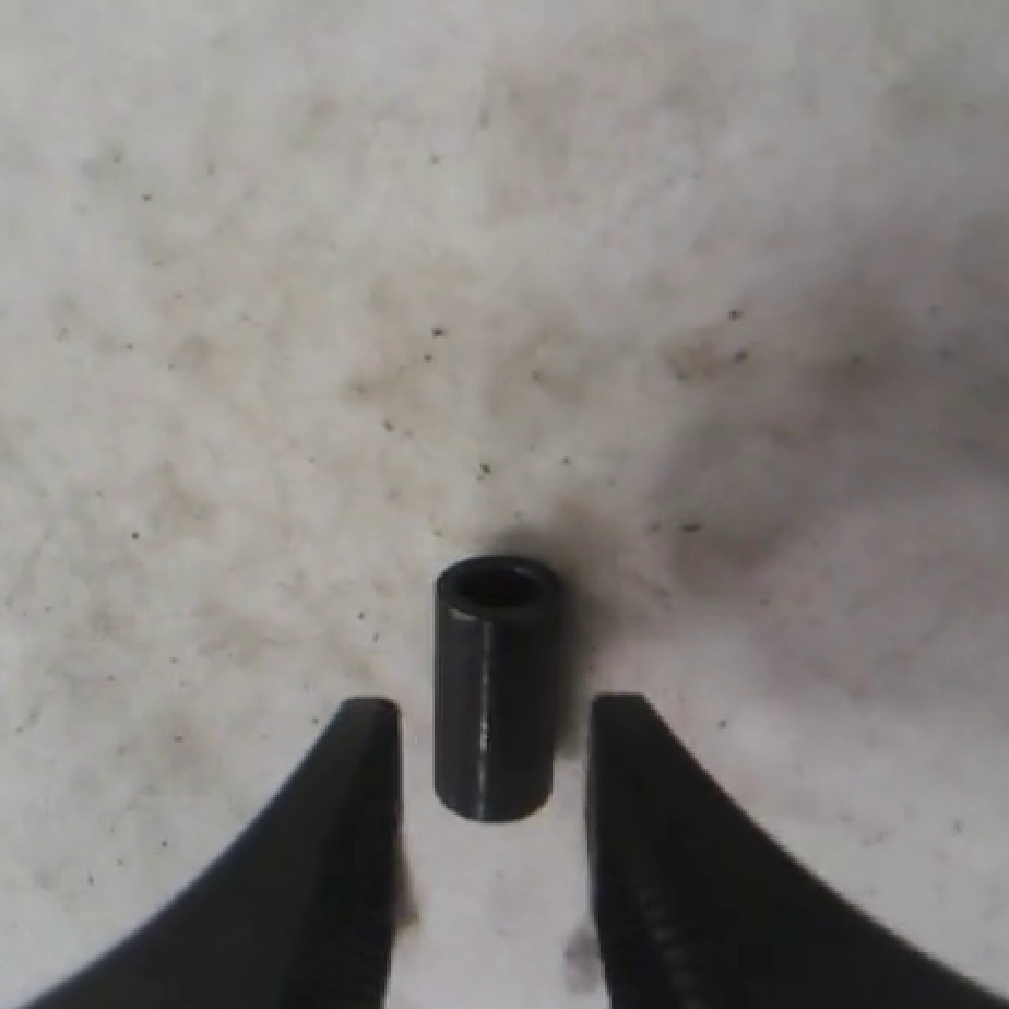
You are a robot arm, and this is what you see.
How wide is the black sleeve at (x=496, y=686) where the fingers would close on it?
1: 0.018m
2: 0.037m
1: 0.018m
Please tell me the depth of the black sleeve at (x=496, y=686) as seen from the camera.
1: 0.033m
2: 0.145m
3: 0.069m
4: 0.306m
2: 0.145m
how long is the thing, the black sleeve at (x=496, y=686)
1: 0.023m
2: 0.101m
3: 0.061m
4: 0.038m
4: 0.038m
